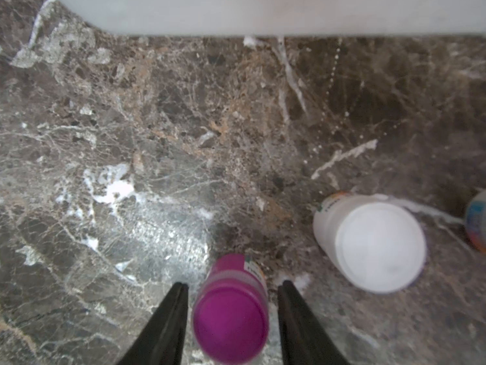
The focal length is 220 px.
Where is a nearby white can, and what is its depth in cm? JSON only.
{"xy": [372, 245], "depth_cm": 8.4}
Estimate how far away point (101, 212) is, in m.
0.133
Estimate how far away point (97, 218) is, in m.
0.133
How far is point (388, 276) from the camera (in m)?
0.084
